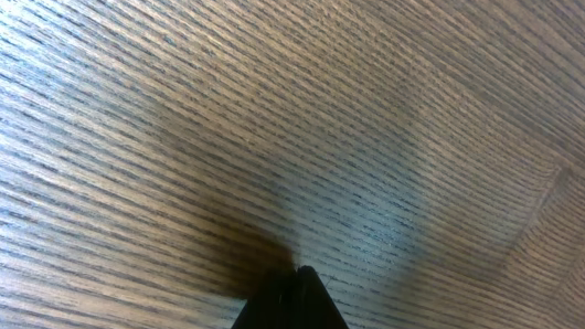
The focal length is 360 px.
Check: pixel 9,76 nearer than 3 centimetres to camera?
No.
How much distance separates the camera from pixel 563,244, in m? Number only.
0.14
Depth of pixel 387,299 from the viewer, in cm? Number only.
11
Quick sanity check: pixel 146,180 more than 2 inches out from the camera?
Yes.
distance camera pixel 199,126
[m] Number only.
0.08
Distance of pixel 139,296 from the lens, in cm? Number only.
9
